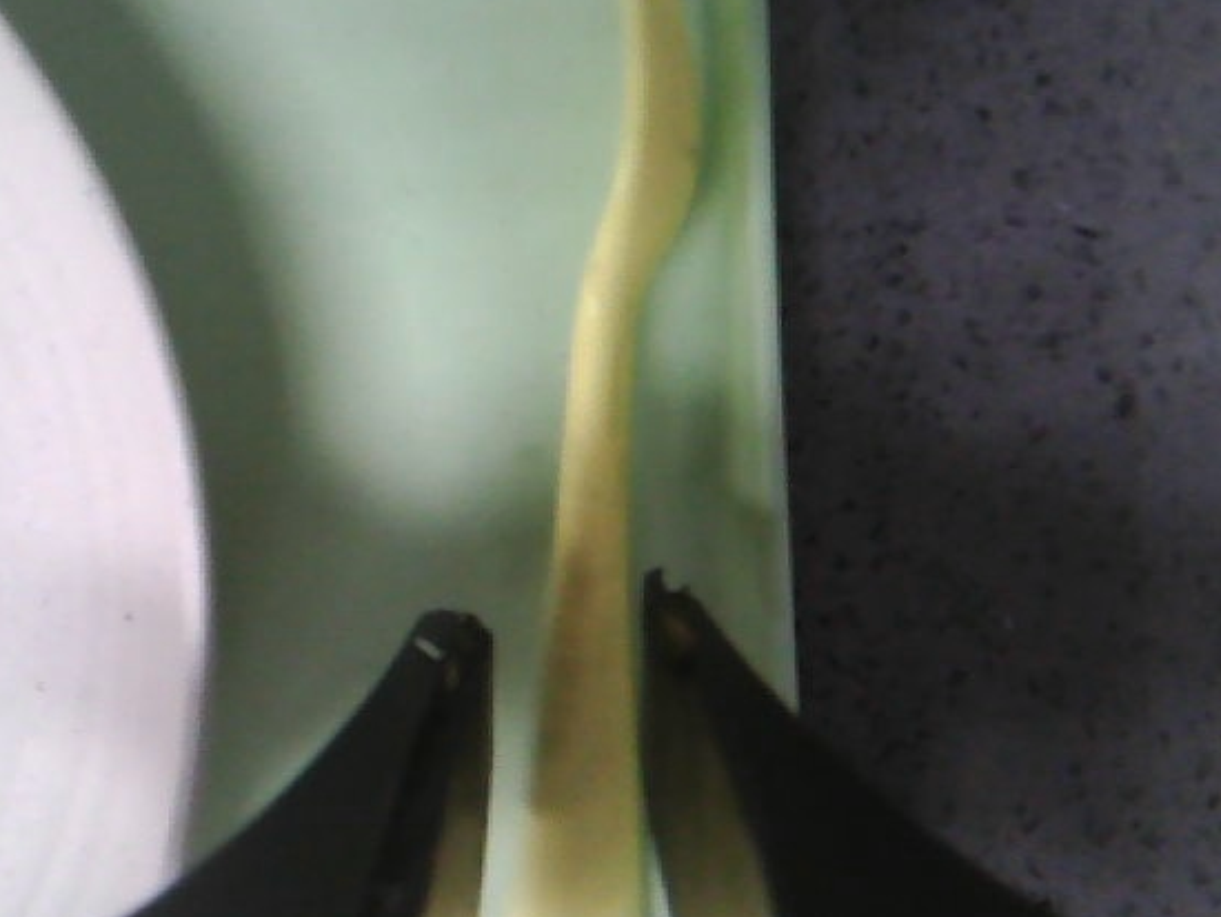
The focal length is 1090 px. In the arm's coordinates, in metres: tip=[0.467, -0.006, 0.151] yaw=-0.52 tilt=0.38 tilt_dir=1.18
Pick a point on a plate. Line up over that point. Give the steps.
Plate: at (23, 636)
Going straight down, the gripper lands at: (576, 643)
Offset right in the picture ≈ -0.074 m
Offset up in the picture ≈ 0.001 m
Picture right, in the arm's axes = (cos(yaw), sin(yaw)) = (cos(-0.52), sin(-0.52)) = (0.868, -0.497)
Picture up, in the arm's axes = (-sin(yaw), cos(yaw)) = (0.497, 0.868)
Move = offset right · picture right + offset up · picture up = -0.074 · (0.868, -0.497) + 0.001 · (0.497, 0.868) = (-0.064, 0.038) m
Goal = tip + move = (0.467, -0.006) + (-0.064, 0.038) = (0.403, 0.032) m
Length of the move = √((-0.064)² + 0.038²) = 0.074 m
Already lined up (within 0.02 m)? 0.074 ≥ 0.02, so no
